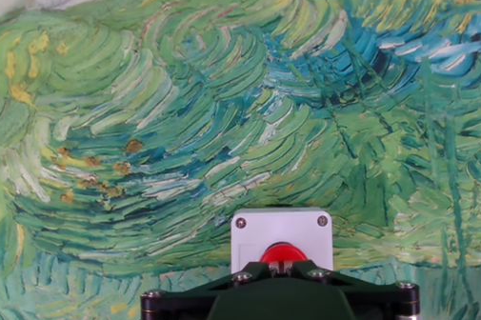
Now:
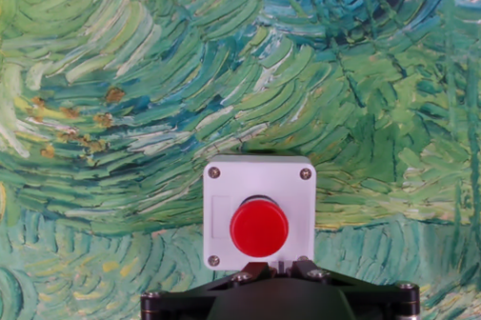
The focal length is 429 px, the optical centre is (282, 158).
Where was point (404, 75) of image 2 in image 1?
[390, 131]
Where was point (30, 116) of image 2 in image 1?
[54, 164]
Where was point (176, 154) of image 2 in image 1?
[186, 200]
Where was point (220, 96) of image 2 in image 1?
[228, 148]
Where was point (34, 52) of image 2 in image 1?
[63, 107]
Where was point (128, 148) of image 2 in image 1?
[142, 193]
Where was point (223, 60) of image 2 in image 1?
[232, 116]
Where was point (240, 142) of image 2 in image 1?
[245, 189]
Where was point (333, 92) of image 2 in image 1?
[329, 145]
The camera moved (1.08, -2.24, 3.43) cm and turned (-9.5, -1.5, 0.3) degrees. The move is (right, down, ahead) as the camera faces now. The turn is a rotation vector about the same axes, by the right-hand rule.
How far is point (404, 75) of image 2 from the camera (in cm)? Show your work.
Same point in image 1: (390, 131)
Lens distortion: small
Without the rotation = (390, 131) rotated by (9.5, 1.5, -0.3) degrees = (405, 57)
Shift in y = 57 - 75 = -18 px
Pixels from centre = 57 - 158 = -101 px
Depth = (focal length * move down - pixels from centre * move ahead) / shift = (429 * (-2.24) - (-101) * 3.43) / (-18) = (-960.96 - (-346.43)) / (-18) = -614.53 / (-18) = 34.1 cm
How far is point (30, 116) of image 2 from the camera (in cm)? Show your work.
Same point in image 1: (54, 164)
Lens distortion: small
Without the rotation = (54, 164) rotated by (9.5, 1.5, -0.3) degrees = (66, 94)
Shift in x = 66 - 30 = 36 px
Pixels from centre = 66 - 282 = -216 px
Depth = (focal length * move right - pixels from centre * move ahead) / shift = (429 * 1.08 - (-216) * 3.43) / 36 = (463.32 - (-740.88)) / 36 = 1204.2 / 36 = 33.5 cm
